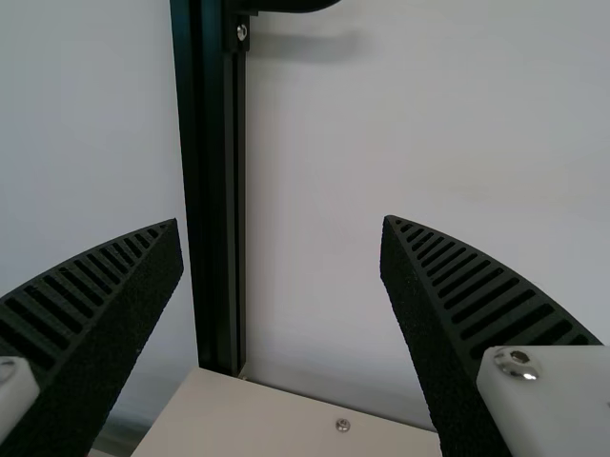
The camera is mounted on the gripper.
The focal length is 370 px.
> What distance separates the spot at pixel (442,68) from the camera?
That's 27.8 centimeters.
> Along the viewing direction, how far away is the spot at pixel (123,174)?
The spot at pixel (123,174) sits about 38.4 centimeters away.
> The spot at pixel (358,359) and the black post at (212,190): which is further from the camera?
the spot at pixel (358,359)
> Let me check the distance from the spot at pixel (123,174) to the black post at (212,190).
It comes to 13.4 centimeters.
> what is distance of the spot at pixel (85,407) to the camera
8.0 centimeters or so.
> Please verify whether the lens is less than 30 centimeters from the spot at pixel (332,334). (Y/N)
N
